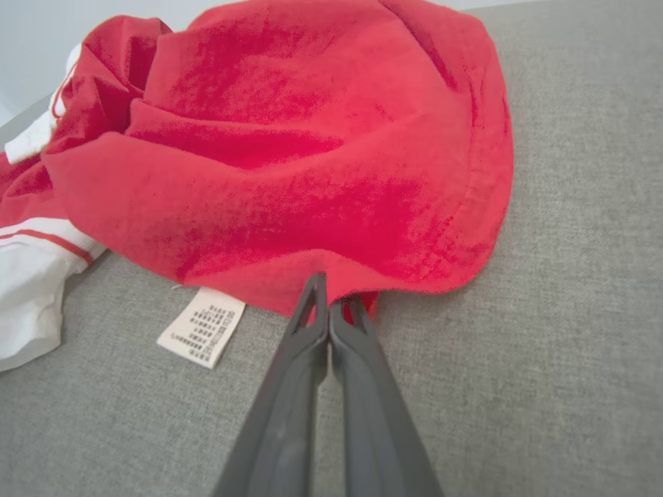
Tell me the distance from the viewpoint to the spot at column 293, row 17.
About 174 millimetres
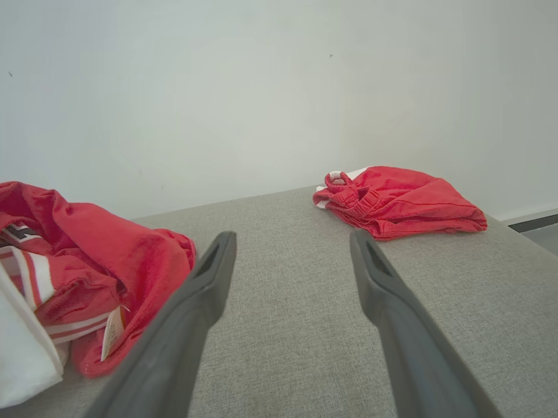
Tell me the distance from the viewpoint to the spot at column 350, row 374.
About 181 millimetres
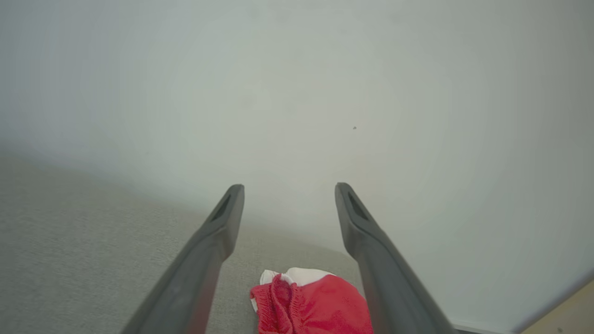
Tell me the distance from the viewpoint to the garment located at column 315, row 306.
About 261 millimetres
